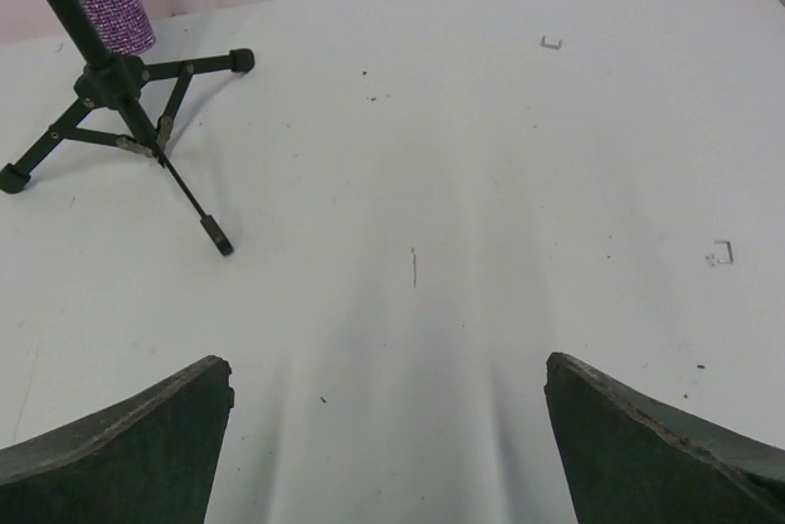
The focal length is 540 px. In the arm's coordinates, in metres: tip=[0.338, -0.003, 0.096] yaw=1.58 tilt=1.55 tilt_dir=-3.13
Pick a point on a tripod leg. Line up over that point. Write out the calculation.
Tripod leg: at (15, 175)
Spot straight below the gripper: (423, 477)
Error right in the image ≈ -0.263 m
Error up in the image ≈ 0.209 m
Image right, in the arm's axes = (cos(yaw), sin(yaw)) = (cos(1.58), sin(1.58)) = (-0.009, 1.000)
Image up, in the arm's axes = (-sin(yaw), cos(yaw)) = (-1.000, -0.009)
Move = error right × image right + error up × image up = -0.263 × (-0.009, 1.000) + 0.209 × (-1.000, -0.009) = (-0.207, -0.265) m
Target = tip + move = (0.338, -0.003) + (-0.207, -0.265) = (0.131, -0.268) m
Distance to move = √((-0.207)² + (-0.265)²) = 0.336 m
Lined up to begin with (within 0.02 m)? 0.336 ≥ 0.02, so no
